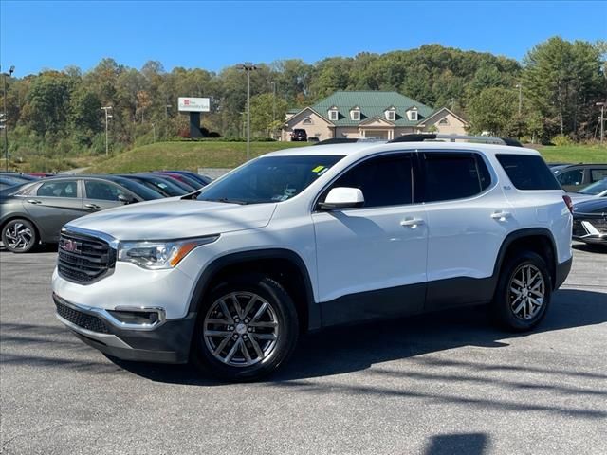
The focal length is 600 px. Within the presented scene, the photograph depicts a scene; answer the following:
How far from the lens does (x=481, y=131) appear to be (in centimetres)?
7075

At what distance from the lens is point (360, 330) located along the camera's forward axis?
6.02 metres

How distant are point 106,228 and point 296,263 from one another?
141cm

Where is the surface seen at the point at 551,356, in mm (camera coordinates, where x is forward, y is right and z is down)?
(5203, 2163, 1129)

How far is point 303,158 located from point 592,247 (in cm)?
948

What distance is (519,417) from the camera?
3908 mm

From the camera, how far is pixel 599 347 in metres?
5.50

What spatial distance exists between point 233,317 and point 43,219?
8483mm

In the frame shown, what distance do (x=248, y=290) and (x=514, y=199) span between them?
298cm

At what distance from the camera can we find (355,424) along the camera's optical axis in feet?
12.4

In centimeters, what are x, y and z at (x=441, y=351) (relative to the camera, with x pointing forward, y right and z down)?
(536, 124, 111)

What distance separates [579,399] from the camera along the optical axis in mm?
4223

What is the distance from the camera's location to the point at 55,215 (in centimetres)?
1158

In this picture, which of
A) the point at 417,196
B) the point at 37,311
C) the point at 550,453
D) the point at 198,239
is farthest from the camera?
the point at 37,311

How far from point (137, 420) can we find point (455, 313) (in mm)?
4061

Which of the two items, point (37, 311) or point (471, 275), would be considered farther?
point (37, 311)

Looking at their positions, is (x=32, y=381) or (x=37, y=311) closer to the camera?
(x=32, y=381)

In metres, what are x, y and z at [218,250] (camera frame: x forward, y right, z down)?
(4.22, -0.60, 0.16)

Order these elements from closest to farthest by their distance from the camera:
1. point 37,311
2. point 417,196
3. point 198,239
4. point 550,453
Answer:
point 550,453 → point 198,239 → point 417,196 → point 37,311

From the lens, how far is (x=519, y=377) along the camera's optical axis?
4645 millimetres

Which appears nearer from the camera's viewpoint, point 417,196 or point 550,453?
point 550,453

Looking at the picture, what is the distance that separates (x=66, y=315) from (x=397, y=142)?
124 inches

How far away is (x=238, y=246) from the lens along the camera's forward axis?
14.1 ft
